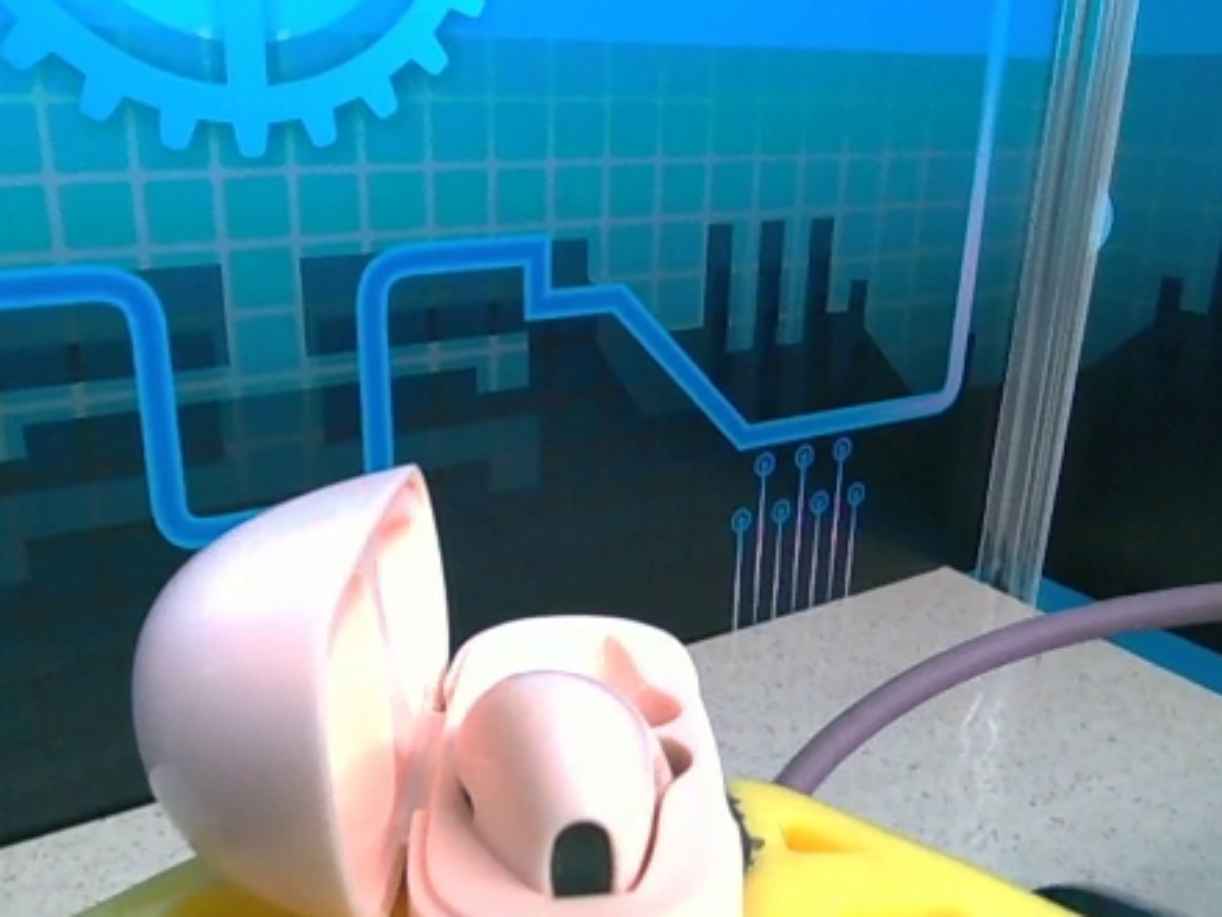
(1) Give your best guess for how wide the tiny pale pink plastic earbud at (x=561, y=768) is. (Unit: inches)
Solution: It measures about 0.5 inches.
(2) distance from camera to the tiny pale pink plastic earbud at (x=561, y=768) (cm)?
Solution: Close to 6.0 centimetres.
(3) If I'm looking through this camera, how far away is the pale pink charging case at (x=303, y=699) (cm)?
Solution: That's 5.6 centimetres.
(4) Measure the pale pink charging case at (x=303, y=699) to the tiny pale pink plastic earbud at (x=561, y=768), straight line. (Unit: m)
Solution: Close to 0.015 metres.
